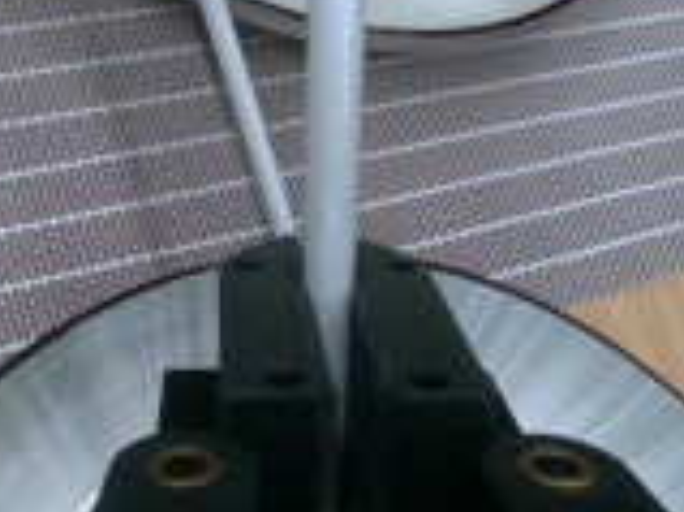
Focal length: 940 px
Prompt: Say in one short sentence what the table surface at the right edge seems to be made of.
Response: It seems to be made of light-coloured wood.

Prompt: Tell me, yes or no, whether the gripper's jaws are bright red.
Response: No, they are black.

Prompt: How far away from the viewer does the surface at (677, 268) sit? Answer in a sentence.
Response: Its depth is about 25.1 cm.

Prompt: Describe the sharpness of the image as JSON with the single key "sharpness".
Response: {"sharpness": "soft and slightly blurry"}

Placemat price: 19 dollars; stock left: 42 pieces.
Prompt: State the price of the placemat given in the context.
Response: 19 dollars

